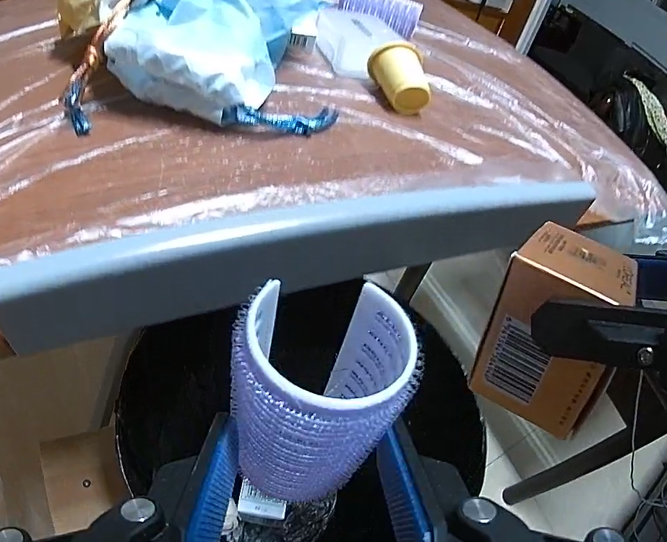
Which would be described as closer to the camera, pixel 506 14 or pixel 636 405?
pixel 636 405

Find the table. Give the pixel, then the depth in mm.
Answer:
(238, 241), 135 mm

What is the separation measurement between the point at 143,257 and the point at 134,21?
136mm

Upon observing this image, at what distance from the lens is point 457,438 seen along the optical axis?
0.272 meters

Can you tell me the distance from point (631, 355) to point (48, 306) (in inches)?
6.71

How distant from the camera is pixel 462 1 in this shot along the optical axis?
2.052 m

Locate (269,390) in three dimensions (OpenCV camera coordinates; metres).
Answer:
(-0.012, 0.023, 0.082)

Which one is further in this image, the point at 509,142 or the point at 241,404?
the point at 509,142

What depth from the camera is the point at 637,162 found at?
0.347 m

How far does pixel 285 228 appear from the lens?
142mm

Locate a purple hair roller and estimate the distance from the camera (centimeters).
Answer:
(321, 400), 7.9 centimeters

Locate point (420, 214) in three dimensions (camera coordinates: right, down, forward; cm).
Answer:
(3.3, -2.2, 16.6)

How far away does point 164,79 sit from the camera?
17.9cm

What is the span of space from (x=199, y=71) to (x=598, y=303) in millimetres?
178

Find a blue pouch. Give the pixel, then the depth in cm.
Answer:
(195,46), 17.6 cm

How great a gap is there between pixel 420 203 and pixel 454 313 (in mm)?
1047

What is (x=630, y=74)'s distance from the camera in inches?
96.33

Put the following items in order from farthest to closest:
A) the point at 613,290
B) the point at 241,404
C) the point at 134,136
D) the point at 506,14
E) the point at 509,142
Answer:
1. the point at 506,14
2. the point at 509,142
3. the point at 134,136
4. the point at 613,290
5. the point at 241,404

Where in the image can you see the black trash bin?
(166,400)

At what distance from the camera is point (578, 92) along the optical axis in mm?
2557

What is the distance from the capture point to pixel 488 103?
30.2cm
